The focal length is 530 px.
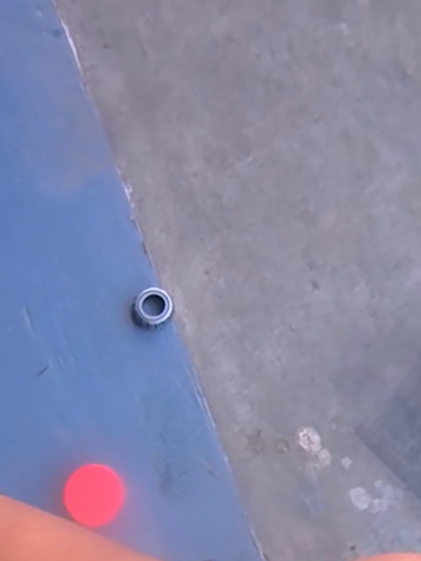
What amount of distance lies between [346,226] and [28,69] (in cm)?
53.9

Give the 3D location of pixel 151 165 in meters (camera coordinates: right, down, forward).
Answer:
(-0.089, -0.167, 0.780)

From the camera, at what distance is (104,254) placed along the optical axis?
2.353ft

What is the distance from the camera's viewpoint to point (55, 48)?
0.83 meters

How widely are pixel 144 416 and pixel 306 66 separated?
0.60 meters

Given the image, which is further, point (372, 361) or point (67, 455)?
point (372, 361)

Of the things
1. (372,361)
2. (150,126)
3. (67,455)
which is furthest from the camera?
(150,126)

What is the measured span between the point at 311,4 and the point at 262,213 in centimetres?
39.6

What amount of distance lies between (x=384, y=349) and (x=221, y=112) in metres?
0.42

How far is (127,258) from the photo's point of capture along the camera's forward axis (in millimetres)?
716

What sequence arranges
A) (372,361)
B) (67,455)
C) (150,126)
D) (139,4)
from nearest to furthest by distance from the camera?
(67,455), (372,361), (150,126), (139,4)

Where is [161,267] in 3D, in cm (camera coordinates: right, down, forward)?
(-6.9, -1.6, 72.0)

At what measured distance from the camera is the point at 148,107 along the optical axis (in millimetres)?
812

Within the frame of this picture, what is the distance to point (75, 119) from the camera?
0.80 meters

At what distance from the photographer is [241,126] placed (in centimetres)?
82.4

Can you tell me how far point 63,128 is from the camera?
791mm

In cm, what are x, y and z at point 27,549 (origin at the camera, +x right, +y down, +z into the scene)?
(-8.6, 12.6, 23.4)

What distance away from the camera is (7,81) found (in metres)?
0.81

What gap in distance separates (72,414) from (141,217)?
0.29 metres

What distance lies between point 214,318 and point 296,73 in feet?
1.41

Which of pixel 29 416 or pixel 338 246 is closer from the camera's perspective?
pixel 29 416

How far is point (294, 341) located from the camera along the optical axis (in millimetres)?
709

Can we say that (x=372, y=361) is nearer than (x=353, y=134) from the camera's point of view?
Yes
